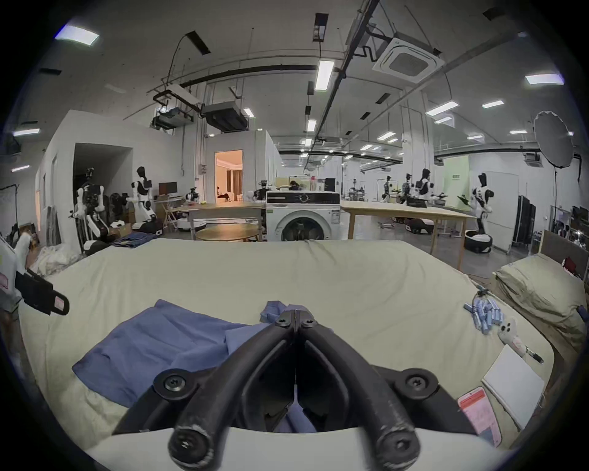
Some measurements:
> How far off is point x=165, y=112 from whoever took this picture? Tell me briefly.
Point x=165, y=112 sits about 3.46m away.
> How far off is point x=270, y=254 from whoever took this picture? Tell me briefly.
Point x=270, y=254 sits about 0.78m away.
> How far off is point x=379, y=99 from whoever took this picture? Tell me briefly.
Point x=379, y=99 sits about 5.61m away.
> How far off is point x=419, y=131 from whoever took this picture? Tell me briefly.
Point x=419, y=131 sits about 4.62m away.
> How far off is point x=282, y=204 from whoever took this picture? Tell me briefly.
Point x=282, y=204 sits about 1.33m away.
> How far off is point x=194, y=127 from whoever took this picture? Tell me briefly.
Point x=194, y=127 sits about 4.73m away.
